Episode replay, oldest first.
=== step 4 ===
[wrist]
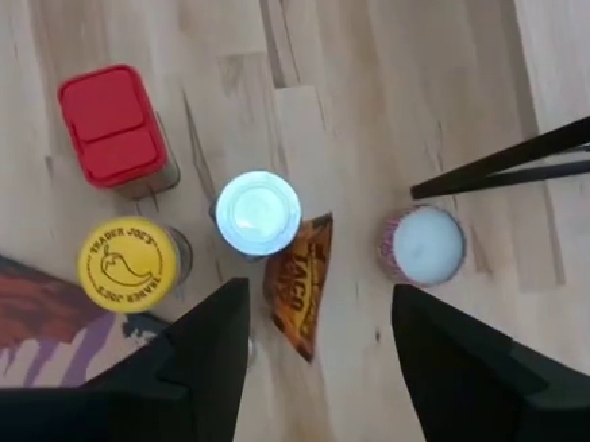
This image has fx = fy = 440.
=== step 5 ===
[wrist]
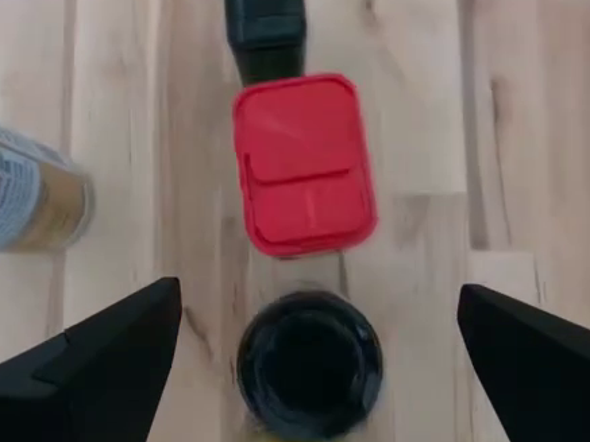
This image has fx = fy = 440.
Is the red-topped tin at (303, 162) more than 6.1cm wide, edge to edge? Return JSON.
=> {"answer": false}
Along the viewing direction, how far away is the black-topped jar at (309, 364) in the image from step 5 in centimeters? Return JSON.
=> {"answer_cm": 12.9}
